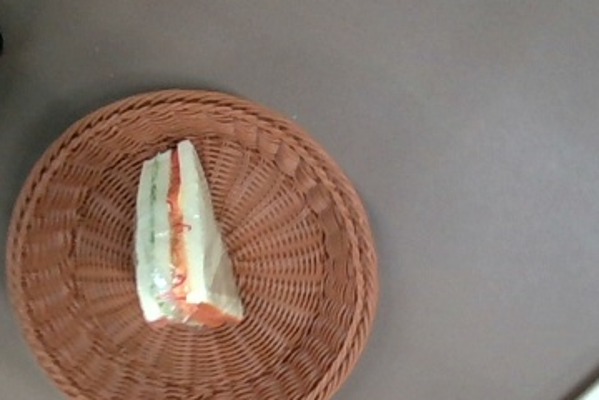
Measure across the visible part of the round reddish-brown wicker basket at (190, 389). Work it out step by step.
Physical size ≈ 29.4 cm
Edges: (66, 395), (317, 144)
Size in pixels = √((317 - 66)² + (395 - 144)²) = 355 px
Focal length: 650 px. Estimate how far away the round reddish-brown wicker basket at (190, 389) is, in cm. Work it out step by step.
Distance from the camera = focal length × physical size / size in pixels = 650 × 29.4 / 355 = 53.8 cm
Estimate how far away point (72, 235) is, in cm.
55.1
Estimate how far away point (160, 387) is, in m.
0.575
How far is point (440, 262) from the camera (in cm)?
54.2
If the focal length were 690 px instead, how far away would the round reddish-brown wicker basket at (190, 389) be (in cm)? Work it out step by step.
Distance from the camera = focal length × physical size / size in pixels = 690 × 29.4 / 355 = 57.1 cm
